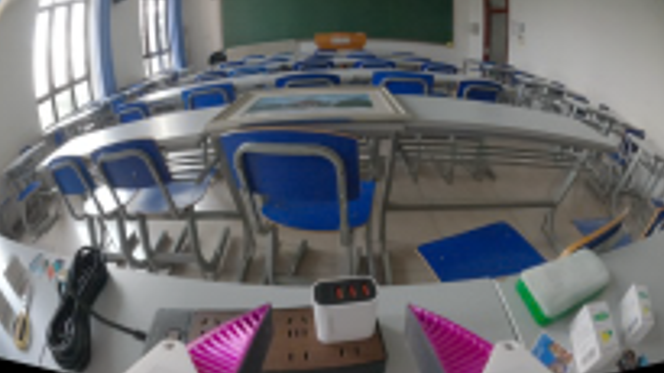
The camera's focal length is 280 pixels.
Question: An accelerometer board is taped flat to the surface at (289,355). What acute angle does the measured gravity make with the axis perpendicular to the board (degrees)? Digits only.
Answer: 1

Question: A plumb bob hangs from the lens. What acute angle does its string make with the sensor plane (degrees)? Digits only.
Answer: 30

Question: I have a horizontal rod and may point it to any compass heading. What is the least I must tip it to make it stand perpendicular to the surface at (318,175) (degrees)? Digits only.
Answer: 9

